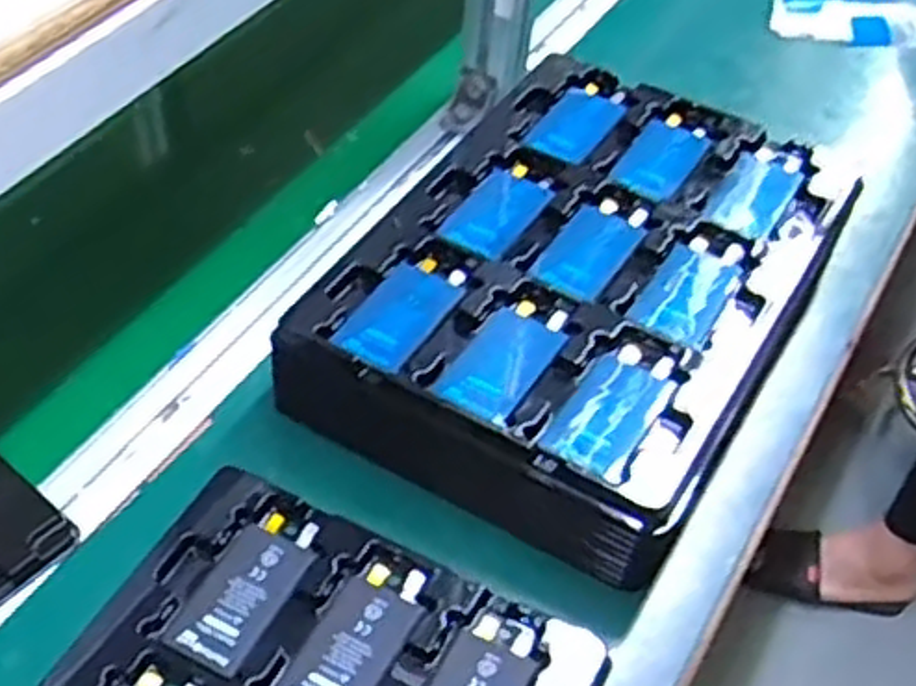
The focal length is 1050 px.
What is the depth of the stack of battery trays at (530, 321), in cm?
64.0
